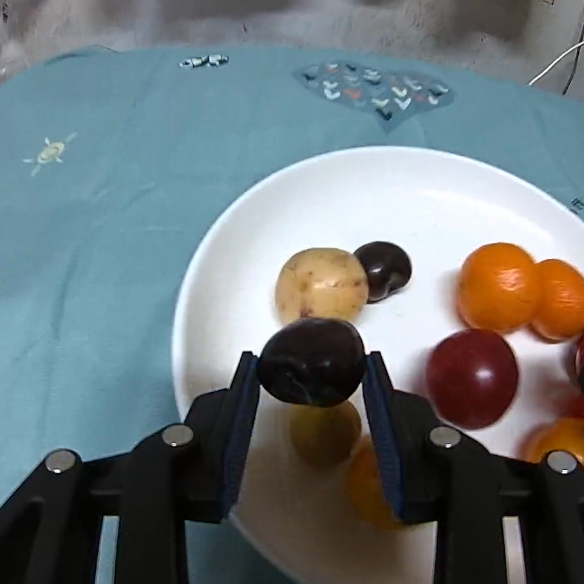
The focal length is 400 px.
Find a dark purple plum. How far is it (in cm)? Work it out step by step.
Location: (313, 371)
Opposite edges: (260, 355), (365, 368)
Size in the image = sqrt((365 - 260)^2 + (368 - 355)^2) = 106 px
Physical size: about 3.1 cm
Distance = focal length * physical size / size in the image = 400 * 3.1 / 106 = 11.7 cm
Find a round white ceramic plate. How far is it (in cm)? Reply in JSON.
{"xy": [207, 316], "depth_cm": 16.2}
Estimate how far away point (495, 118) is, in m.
0.348
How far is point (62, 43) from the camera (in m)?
0.738
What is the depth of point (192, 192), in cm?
23.8
